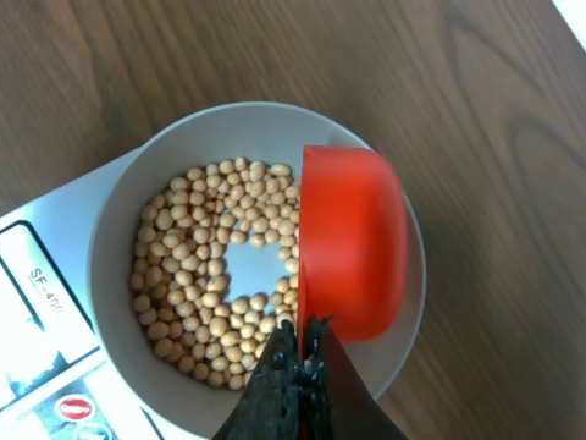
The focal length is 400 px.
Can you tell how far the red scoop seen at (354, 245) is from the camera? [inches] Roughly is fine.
4
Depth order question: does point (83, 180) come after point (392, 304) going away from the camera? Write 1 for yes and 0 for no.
1
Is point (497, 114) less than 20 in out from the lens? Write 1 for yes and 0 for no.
1
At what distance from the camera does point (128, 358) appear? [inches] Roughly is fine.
5
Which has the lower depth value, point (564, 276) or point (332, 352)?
point (332, 352)
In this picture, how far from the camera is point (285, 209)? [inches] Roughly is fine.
7
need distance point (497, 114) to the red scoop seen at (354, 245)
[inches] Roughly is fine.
9
